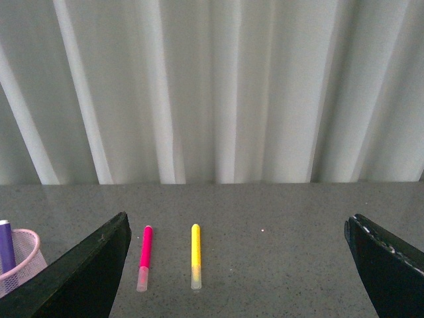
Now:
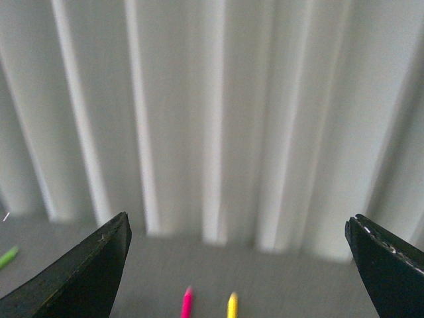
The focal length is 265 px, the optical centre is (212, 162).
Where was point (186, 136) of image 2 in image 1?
[127, 66]
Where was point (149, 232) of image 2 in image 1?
[100, 182]
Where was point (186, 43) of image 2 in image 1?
out of view
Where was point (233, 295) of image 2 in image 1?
[196, 224]
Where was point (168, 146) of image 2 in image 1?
[108, 76]
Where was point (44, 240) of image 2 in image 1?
out of view
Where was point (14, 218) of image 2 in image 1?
out of view
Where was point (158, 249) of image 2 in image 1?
[111, 196]
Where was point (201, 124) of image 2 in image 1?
[141, 46]
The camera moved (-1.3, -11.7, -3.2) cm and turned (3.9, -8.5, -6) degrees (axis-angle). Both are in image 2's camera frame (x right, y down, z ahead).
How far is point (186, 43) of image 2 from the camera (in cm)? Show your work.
Same point in image 1: out of view, so can't triangulate
Depth by eye ≈ 49.0 cm
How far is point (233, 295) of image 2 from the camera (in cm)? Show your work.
Same point in image 1: (196, 224)
Lens distortion: small
Corrected for the turn = (196, 224) rotated by (-3.9, 8.5, 6) degrees = (228, 243)
Shift in y = 243 - 295 = -52 px
Pixels from centre = 243 - 162 = 81 px
Depth = (focal length × move down - pixels from centre × move ahead) / shift = (265 × (-11.7) - 81 × (-3.2)) / (-52) = (-3100.5 - (-259.2)) / (-52) = -2841.3 / (-52) = 54.6 cm
